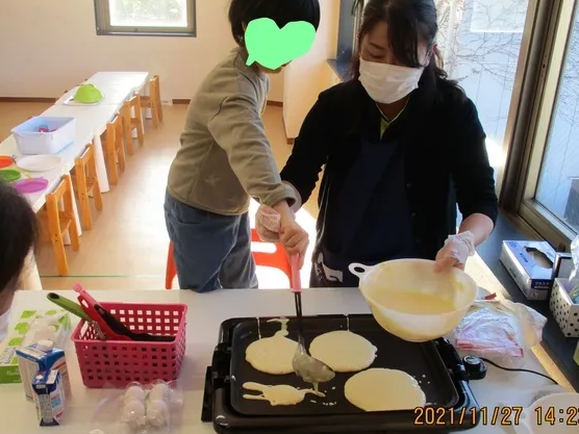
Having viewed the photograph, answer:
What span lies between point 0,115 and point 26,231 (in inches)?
232

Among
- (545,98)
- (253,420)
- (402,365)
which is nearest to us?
(253,420)

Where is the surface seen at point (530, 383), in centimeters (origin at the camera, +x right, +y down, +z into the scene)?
(47, 32, 117)

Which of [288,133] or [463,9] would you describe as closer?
[463,9]

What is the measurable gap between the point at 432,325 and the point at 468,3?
195 centimetres

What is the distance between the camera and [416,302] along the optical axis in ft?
3.93

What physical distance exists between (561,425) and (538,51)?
1.17 m

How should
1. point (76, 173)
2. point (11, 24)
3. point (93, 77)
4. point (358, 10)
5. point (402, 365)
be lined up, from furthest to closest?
point (11, 24), point (93, 77), point (358, 10), point (76, 173), point (402, 365)

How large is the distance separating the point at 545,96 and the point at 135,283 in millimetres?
2015

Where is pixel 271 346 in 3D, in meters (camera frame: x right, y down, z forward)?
(-0.04, 0.25, 1.16)

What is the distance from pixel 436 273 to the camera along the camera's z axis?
1.19 meters

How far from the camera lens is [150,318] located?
49.1 inches

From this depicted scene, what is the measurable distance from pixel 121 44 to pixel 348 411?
587 centimetres

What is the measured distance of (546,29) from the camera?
176 cm

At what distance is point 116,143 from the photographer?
14.3 feet

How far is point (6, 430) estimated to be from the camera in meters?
1.00

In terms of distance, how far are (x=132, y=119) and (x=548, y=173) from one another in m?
3.95

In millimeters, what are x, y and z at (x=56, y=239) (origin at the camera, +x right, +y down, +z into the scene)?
(-1164, 115, 2933)

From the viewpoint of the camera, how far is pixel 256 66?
4.45 feet

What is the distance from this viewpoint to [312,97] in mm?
4887

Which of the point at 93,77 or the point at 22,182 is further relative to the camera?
the point at 93,77

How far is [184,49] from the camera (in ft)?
20.4

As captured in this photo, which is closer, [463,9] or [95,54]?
[463,9]
